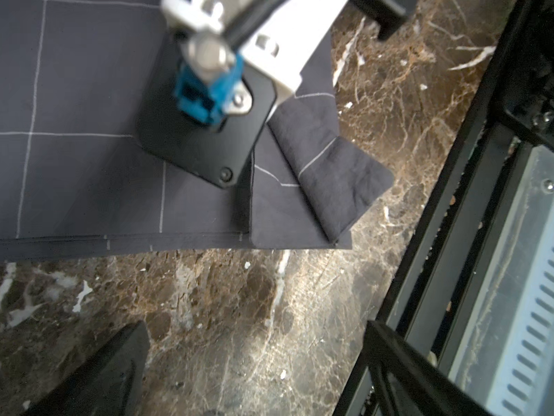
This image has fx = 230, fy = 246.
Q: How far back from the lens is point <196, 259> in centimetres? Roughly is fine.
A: Close to 16 centimetres.
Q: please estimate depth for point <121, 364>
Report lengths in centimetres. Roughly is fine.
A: Depth: 8 centimetres.
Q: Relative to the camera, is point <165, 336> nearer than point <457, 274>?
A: yes
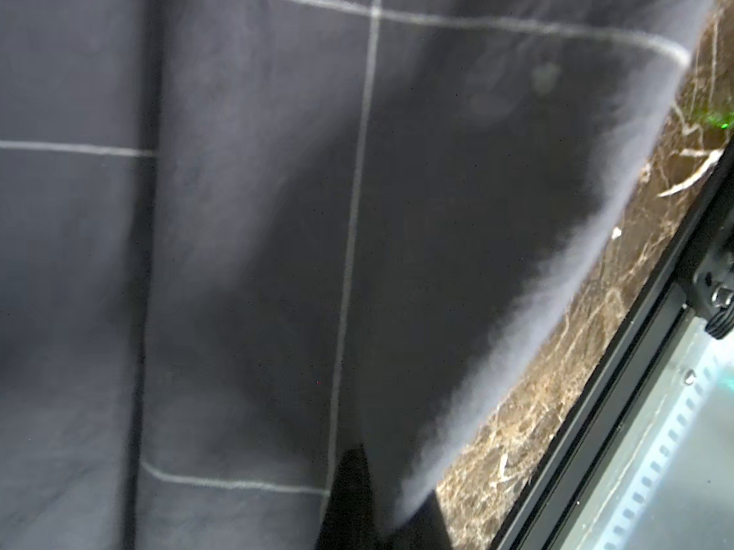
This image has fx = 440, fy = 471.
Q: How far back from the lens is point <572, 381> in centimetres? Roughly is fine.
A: Close to 22 centimetres.
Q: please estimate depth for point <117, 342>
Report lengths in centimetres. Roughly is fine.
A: Depth: 11 centimetres.
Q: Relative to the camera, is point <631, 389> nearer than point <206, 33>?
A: no
